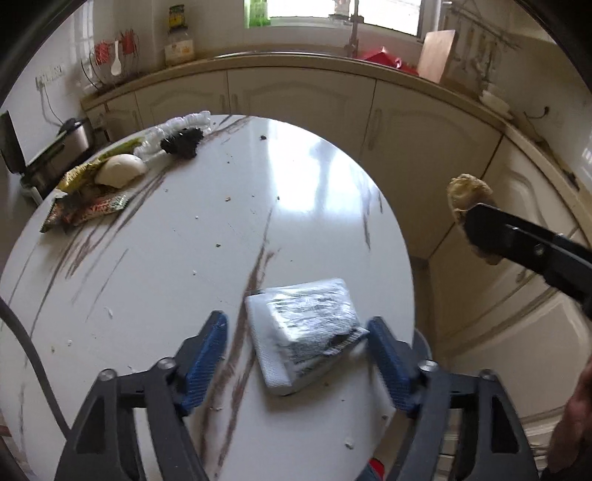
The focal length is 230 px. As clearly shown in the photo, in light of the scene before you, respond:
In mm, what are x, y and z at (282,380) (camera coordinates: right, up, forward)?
(-6, -55, 102)

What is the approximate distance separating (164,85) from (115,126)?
1.281 feet

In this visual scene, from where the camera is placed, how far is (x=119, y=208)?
227 millimetres

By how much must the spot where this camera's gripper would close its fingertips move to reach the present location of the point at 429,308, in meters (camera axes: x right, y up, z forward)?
(0.610, -0.176, 0.833)

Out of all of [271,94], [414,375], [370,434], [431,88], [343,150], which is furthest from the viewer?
[343,150]

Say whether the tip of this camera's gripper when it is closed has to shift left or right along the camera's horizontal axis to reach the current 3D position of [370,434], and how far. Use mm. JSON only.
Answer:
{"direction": "right", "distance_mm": 41}

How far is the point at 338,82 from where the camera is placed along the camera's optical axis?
549 mm

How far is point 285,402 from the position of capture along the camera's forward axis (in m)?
0.113

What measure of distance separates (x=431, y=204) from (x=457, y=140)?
286 mm

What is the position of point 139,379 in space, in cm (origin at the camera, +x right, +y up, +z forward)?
(-5.7, -4.3, 6.7)

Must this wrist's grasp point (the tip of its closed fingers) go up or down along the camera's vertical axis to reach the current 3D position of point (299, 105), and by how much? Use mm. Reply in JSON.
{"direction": "up", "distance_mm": 520}

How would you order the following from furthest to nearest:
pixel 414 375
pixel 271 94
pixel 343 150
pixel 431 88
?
pixel 343 150, pixel 271 94, pixel 431 88, pixel 414 375

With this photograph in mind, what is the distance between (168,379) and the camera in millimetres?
69

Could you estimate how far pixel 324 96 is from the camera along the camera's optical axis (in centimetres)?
59.5

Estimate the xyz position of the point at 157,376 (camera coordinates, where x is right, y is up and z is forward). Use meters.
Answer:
(-0.048, -0.040, 0.068)

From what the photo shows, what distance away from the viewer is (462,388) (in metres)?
0.062

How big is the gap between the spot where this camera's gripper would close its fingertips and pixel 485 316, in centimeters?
73.0

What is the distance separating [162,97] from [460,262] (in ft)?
4.243

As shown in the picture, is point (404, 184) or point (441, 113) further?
point (404, 184)

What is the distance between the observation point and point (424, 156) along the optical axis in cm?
66.2

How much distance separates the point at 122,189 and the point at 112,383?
292 mm

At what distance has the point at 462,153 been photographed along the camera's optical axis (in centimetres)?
59.9

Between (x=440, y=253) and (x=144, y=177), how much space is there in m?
1.093

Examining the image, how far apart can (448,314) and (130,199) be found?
100.3cm

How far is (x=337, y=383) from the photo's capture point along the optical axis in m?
0.119

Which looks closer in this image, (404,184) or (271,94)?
(271,94)

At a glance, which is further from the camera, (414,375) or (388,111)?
(388,111)
